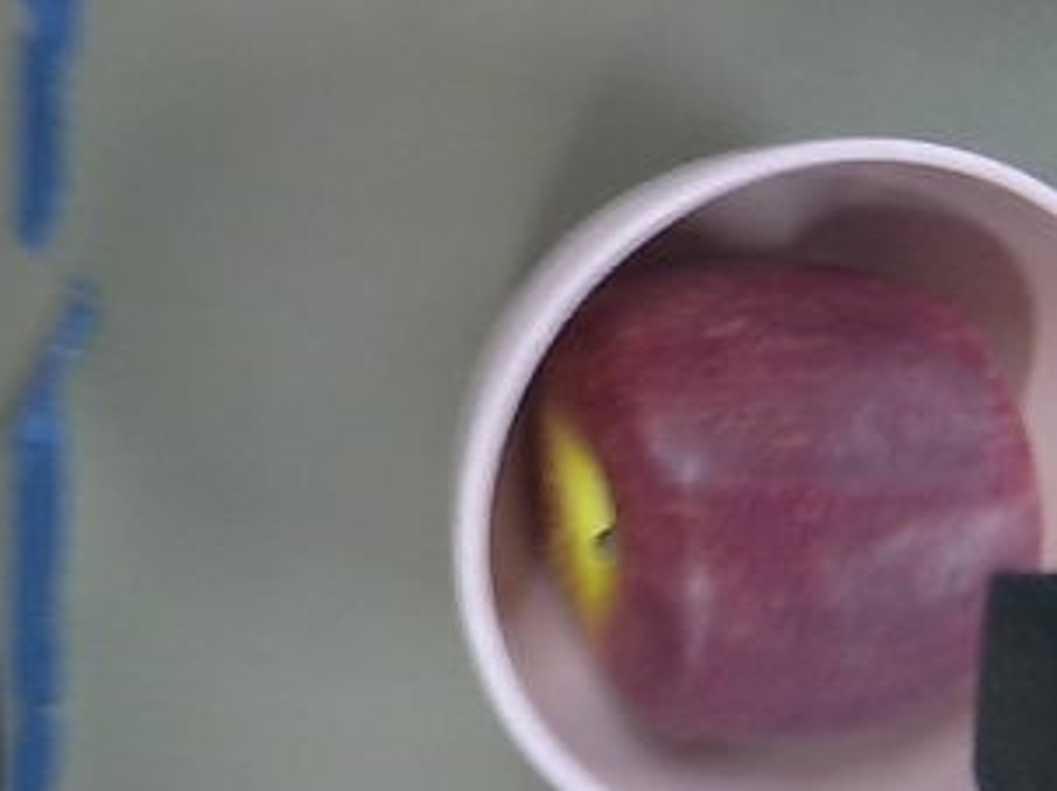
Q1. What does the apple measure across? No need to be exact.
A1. around 0.07 m

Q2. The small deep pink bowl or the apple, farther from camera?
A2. the small deep pink bowl

